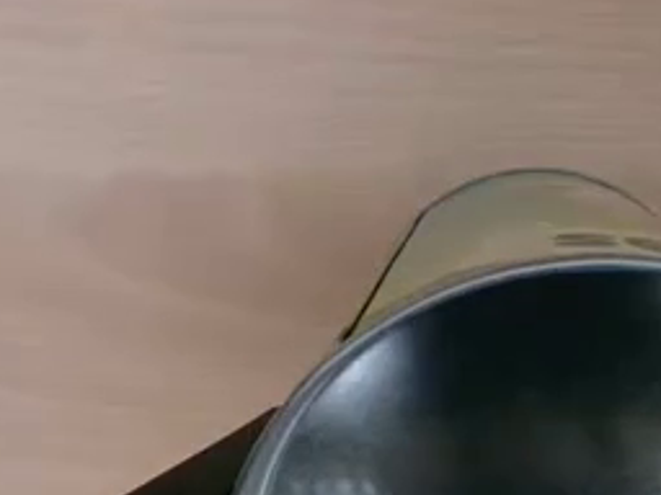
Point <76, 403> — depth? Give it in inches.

Approximately 7.6 inches

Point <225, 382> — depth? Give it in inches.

Approximately 7.5 inches

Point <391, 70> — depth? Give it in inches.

Approximately 7.5 inches

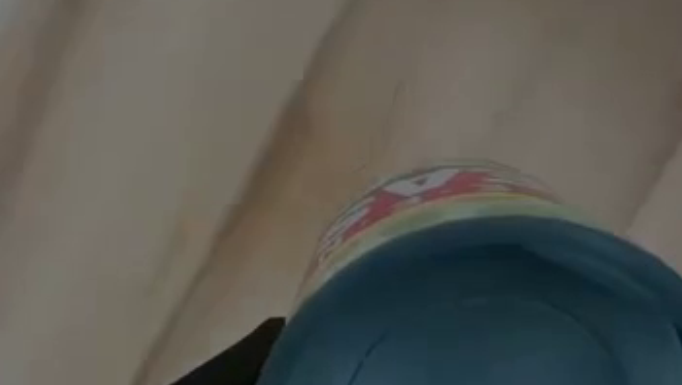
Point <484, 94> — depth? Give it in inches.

Approximately 9.3 inches

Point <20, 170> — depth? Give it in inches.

Approximately 9.0 inches

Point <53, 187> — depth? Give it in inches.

Approximately 9.0 inches

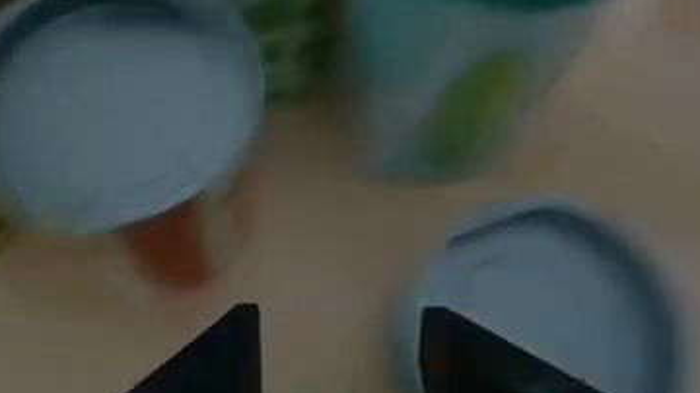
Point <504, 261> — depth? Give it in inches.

Approximately 7.6 inches

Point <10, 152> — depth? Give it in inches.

Approximately 5.2 inches

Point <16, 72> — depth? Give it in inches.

Approximately 5.5 inches

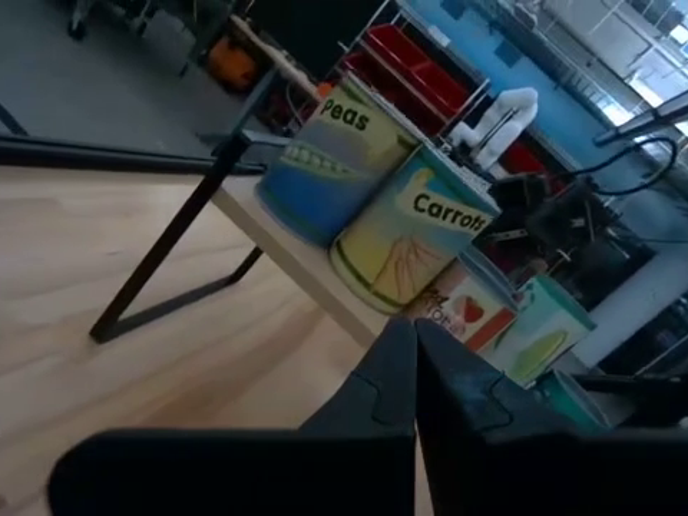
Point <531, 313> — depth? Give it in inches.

Approximately 14.0 inches

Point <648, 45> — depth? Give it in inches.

Approximately 126.7 inches

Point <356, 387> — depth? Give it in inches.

Approximately 2.7 inches

